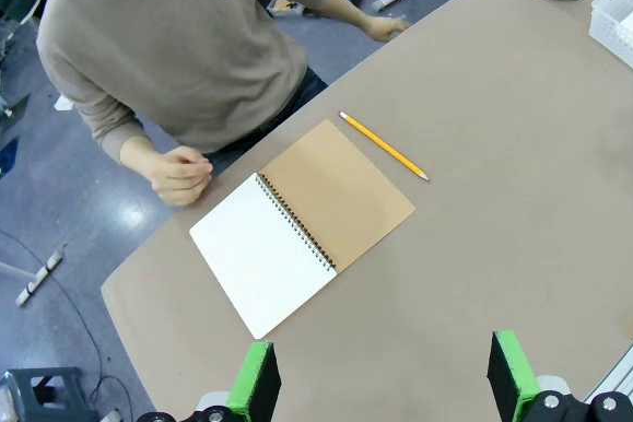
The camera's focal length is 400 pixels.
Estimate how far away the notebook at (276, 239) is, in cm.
58.0
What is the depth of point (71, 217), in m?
1.804
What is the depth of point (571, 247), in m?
0.462
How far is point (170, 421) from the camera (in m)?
0.088
